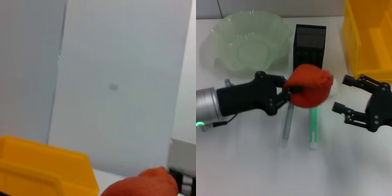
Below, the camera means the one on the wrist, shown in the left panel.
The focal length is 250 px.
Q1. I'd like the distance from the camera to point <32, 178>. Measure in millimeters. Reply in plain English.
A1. From the lens, point <32, 178> is about 361 millimeters away.

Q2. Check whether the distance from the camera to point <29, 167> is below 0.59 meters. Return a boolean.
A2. true

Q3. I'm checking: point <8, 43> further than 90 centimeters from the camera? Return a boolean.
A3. false

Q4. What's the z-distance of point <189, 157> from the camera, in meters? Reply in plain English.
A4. Point <189, 157> appears at a camera distance of 1.609 meters.

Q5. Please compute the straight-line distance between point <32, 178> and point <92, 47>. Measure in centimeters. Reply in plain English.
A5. The Euclidean distance from point <32, 178> to point <92, 47> measures 56.4 centimeters.

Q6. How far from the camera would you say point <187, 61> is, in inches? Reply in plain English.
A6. Point <187, 61> has a depth from the camera of 81.9 inches.

